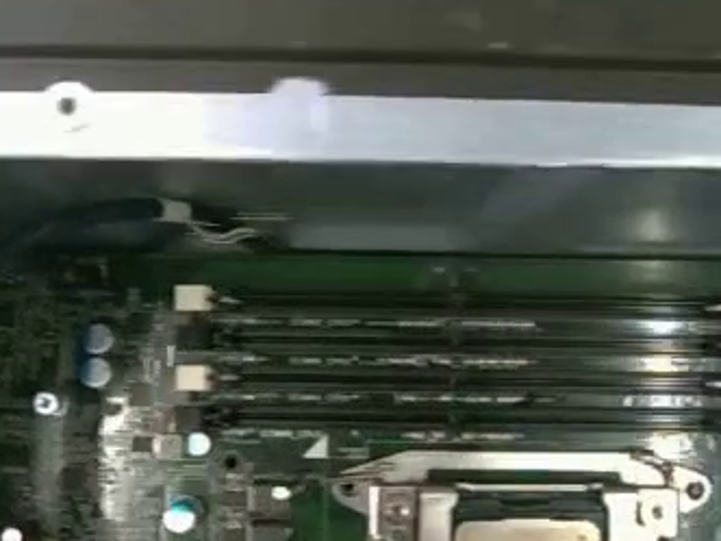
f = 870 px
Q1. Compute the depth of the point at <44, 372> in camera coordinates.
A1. 22.9 cm

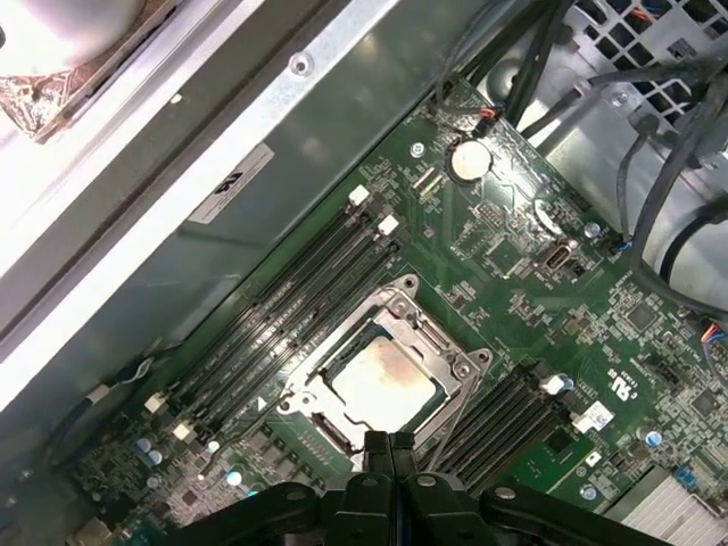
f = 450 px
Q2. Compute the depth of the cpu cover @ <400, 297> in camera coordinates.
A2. 23.5 cm

